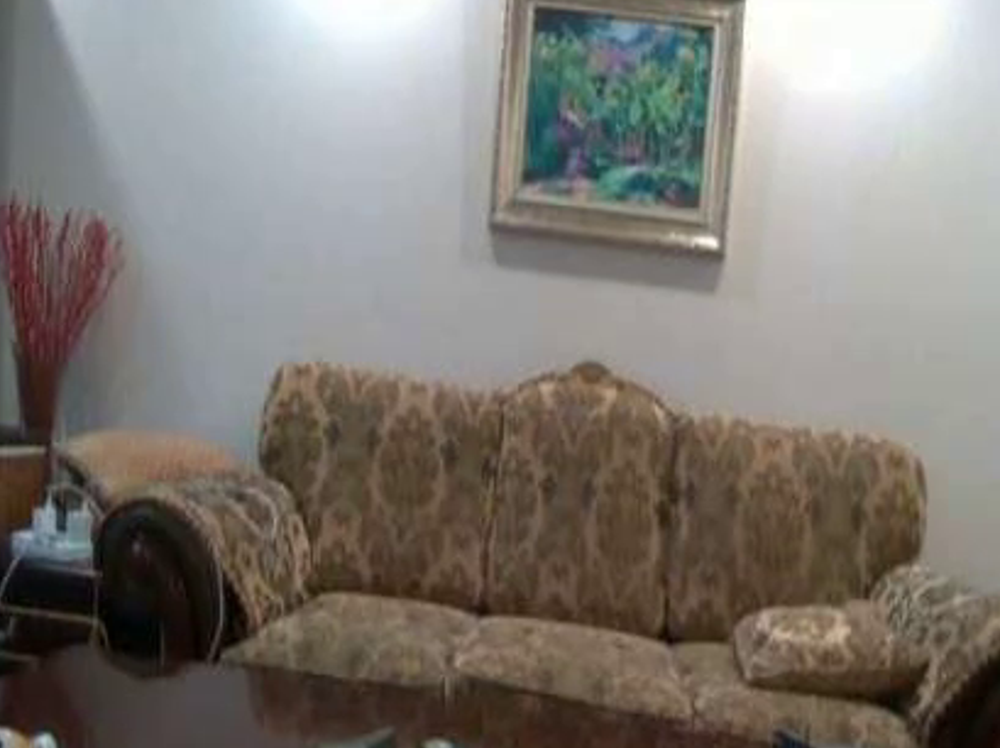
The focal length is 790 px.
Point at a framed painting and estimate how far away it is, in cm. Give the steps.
Position in the image: (622, 64)
Edges: (499, 99), (735, 119)
Size in pixels = √((735 - 499)² + (119 - 99)²) = 237 px
Real size ≈ 79.3 cm
Distance from the camera = focal length × real size / size in pixels = 790 × 79.3 / 237 = 264.3 cm
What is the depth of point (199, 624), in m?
1.869
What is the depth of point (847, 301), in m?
2.667
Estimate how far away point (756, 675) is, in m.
1.912
